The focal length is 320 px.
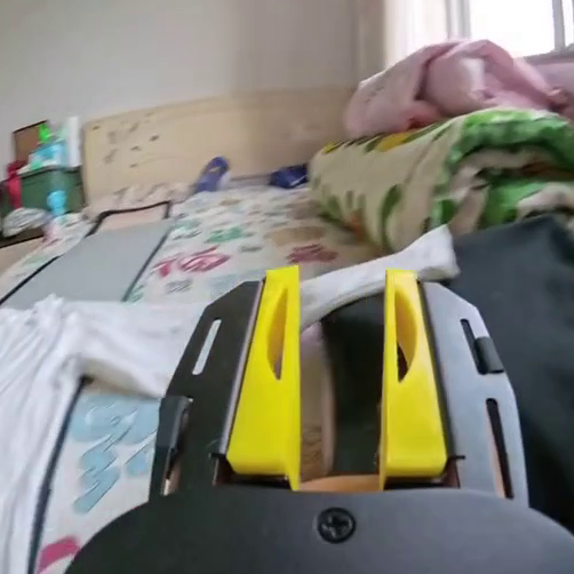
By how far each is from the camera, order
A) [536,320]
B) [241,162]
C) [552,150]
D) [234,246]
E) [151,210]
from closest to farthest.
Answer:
[536,320] → [552,150] → [234,246] → [151,210] → [241,162]

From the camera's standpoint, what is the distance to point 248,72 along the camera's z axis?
8.404 ft

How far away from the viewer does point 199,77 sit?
254.6cm

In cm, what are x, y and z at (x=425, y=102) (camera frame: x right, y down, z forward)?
(40.7, -56.8, 83.4)

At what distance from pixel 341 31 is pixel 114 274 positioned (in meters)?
2.85

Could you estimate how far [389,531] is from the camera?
0.04m

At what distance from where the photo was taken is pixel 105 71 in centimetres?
244.8

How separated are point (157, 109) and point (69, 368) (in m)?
2.78

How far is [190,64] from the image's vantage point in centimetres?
249.8

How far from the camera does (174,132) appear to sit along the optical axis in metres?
2.68

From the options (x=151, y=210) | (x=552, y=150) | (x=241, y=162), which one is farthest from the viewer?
(x=241, y=162)

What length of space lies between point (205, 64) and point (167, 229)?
1845 millimetres

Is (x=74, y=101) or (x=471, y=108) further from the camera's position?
(x=74, y=101)

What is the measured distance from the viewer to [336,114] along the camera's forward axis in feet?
8.94

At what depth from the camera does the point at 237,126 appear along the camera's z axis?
2722mm

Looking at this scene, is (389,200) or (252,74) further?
(252,74)

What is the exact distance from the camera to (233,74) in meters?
2.56

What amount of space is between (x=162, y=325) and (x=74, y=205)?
261.8cm

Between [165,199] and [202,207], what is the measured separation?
0.56m

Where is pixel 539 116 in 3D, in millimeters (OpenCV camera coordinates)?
(646, -456, 610)

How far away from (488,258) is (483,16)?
2367 mm

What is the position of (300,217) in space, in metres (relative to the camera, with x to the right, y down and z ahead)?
(0.061, -0.350, 1.626)

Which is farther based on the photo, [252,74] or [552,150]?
[252,74]
